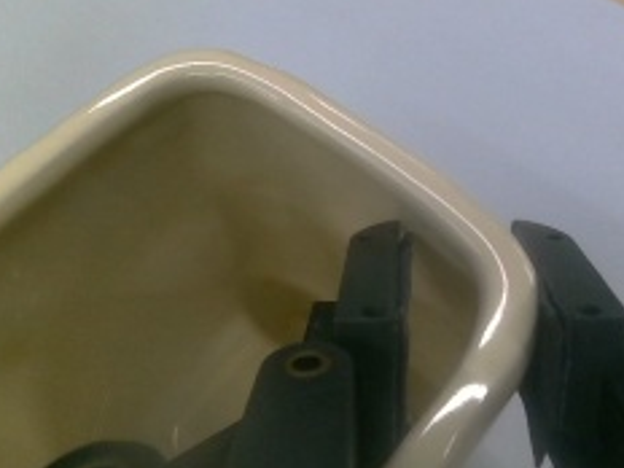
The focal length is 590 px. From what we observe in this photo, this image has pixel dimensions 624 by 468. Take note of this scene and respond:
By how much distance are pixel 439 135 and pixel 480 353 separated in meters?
0.183

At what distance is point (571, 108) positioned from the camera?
0.243 metres

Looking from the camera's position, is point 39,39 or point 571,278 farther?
point 39,39

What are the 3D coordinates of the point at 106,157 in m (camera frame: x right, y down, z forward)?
(-0.039, -0.015, 0.121)

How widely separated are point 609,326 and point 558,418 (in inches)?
0.57

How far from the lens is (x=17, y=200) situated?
4.23 inches

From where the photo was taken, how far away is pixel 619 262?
20.6 centimetres

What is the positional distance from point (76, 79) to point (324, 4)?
0.126 meters

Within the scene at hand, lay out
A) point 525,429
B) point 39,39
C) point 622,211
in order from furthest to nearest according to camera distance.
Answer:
point 39,39 > point 622,211 > point 525,429

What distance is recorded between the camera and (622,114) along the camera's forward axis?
237mm

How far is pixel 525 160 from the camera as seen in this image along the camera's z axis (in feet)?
0.770

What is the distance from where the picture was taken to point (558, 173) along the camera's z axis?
0.751 ft

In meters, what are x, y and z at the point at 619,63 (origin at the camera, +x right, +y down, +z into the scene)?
(0.141, -0.079, 0.250)

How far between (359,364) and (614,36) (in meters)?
0.254

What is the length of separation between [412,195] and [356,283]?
21mm

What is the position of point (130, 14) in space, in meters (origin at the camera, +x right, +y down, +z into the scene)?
(-0.092, -0.114, 0.320)

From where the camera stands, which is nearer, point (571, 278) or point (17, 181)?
point (571, 278)

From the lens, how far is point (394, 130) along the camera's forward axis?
0.833ft

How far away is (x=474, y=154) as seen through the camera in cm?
24.1

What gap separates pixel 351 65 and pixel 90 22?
0.143 m

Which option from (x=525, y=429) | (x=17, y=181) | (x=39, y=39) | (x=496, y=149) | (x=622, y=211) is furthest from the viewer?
(x=39, y=39)

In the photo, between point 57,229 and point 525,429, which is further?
point 525,429

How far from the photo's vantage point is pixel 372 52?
0.279 metres
